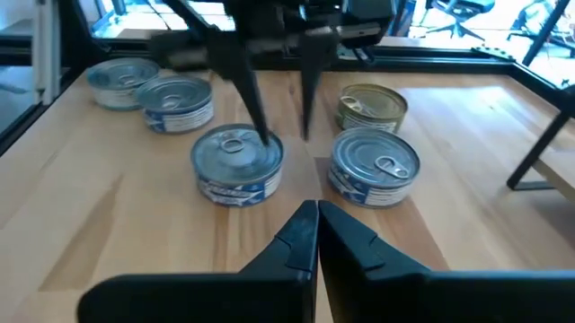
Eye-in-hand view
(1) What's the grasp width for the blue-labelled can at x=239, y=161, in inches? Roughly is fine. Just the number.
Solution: 3
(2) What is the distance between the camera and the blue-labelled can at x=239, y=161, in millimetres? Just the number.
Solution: 261
